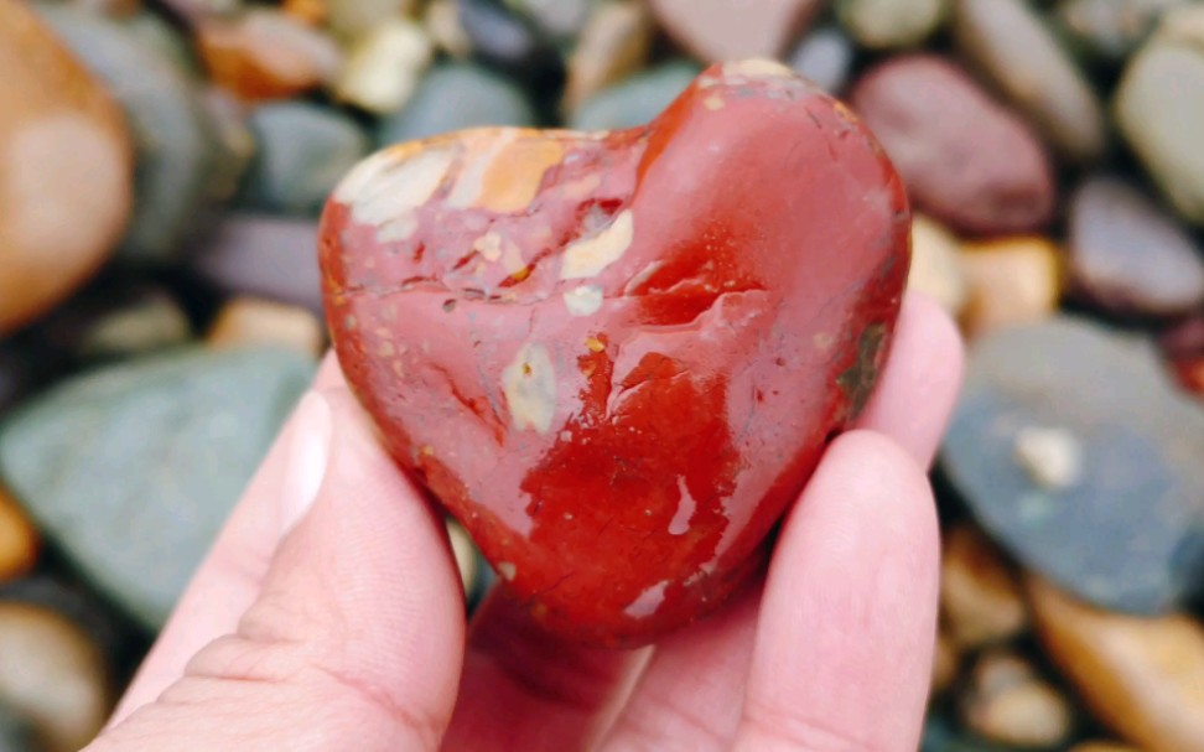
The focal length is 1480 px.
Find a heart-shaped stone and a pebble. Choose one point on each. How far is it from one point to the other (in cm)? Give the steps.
Heart-shaped stone: pixel (622, 333), depth ≈ 16.3 cm
Pebble: pixel (958, 148), depth ≈ 26.9 cm
Gap in the image plane ≈ 7.2 cm
Depth gap = 26.9 - 16.3 = 10.6 cm
Distance = √(gap in the image plane² + depth gap²) = √(7.2² + 10.6²) = 12.8 cm
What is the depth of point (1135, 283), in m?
0.267
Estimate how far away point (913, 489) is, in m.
0.162
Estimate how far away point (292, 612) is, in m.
0.160
